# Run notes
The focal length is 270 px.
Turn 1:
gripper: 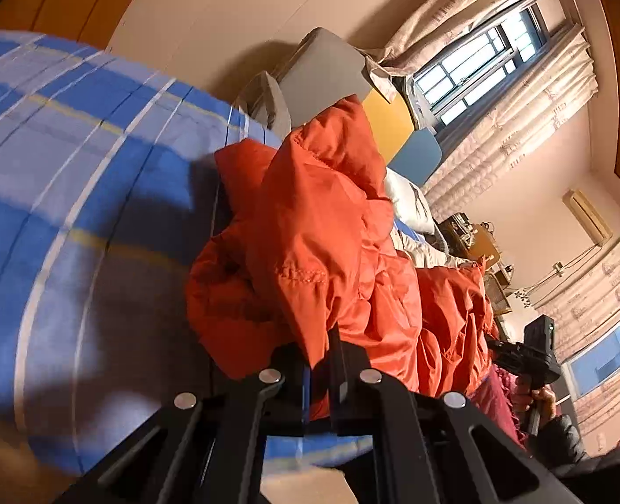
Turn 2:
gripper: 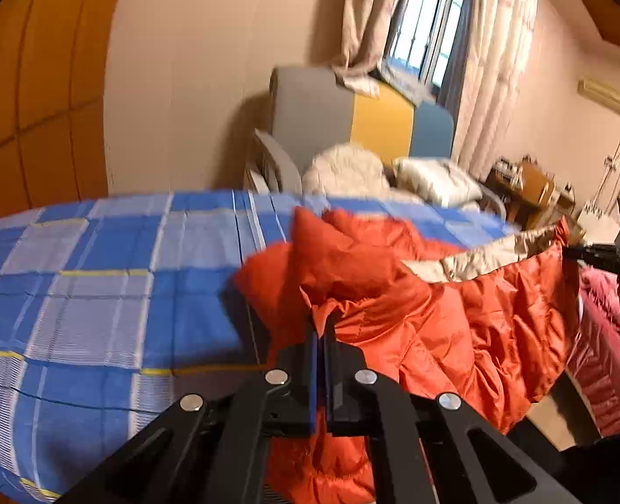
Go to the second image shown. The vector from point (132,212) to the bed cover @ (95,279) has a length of 0.19 m.
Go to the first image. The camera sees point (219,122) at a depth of 0.41 m.
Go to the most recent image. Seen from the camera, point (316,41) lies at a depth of 1.17 m.
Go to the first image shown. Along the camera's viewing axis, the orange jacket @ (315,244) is 0.10 m out.
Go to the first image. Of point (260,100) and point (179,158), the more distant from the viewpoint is point (260,100).
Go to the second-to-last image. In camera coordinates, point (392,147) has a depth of 1.40 m.
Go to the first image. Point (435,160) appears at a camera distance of 1.61 m.
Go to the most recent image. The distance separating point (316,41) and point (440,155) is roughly 1.01 m.
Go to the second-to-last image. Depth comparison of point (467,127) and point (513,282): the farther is point (513,282).
